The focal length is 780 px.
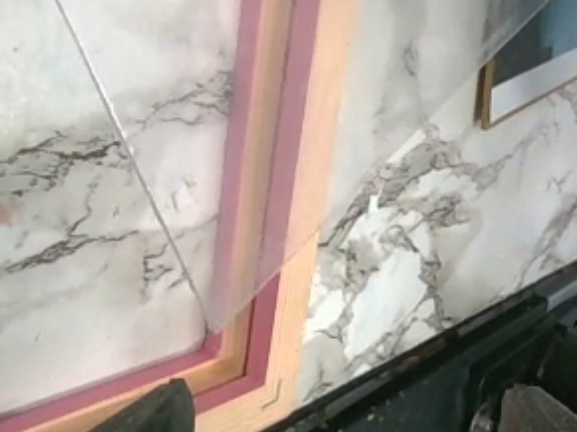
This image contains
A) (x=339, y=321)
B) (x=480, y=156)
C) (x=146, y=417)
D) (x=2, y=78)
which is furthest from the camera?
(x=480, y=156)

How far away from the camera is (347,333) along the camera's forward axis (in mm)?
290

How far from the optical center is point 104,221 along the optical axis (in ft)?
0.614

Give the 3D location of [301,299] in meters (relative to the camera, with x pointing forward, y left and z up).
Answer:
(0.223, -0.004, -0.024)

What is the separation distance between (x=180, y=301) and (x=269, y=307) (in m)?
0.024

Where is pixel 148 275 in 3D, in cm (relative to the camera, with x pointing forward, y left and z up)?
(20.2, 3.5, -1.6)

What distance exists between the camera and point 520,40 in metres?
0.325

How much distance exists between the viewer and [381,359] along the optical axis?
12.53 inches

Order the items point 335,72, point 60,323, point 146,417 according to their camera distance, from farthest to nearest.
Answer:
1. point 335,72
2. point 60,323
3. point 146,417

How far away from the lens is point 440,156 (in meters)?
0.308

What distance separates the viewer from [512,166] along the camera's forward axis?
36.9 centimetres

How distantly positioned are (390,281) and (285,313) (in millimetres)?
97

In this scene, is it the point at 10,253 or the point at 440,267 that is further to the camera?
the point at 440,267

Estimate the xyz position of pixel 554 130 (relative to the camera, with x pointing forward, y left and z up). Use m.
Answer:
(0.400, -0.138, 0.045)

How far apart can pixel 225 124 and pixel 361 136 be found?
6.5cm

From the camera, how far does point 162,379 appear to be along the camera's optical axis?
0.208m

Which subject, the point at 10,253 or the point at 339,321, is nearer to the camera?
the point at 10,253

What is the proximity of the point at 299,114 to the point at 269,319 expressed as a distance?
0.185 feet

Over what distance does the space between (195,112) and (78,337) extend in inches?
2.42

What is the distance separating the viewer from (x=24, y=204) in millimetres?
170

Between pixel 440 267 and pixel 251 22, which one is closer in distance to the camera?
pixel 251 22

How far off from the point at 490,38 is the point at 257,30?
13.7cm

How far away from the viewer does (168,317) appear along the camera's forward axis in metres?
0.212
